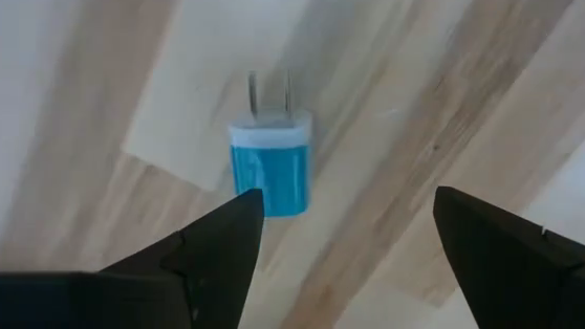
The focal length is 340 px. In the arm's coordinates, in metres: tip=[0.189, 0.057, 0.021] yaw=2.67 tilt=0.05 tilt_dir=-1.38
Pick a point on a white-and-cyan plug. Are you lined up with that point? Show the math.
White-and-cyan plug: pixel (271, 168)
Spot straight below the gripper: (349, 158)
Offset right in the image ≈ -0.028 m
Offset up in the image ≈ 0.007 m (measured in the arm's xy plane; from this camera angle, the point appears below the landing spot)
Image right, in the arm's axes = (cos(yaw), sin(yaw)) = (cos(2.67), sin(2.67)) = (-0.891, 0.454)
Image up, in the arm's axes = (-sin(yaw), cos(yaw)) = (-0.454, -0.891)
Move = offset right × image right + offset up × image up = -0.028 × (-0.891, 0.454) + 0.007 × (-0.454, -0.891) = (0.022, -0.019) m
Goal = tip + move = (0.189, 0.057) + (0.022, -0.019) = (0.211, 0.038) m
Distance to move = √(0.022² + (-0.019)²) = 0.029 m
Lined up (within 0.02 m)? 0.029 ≥ 0.02, so no
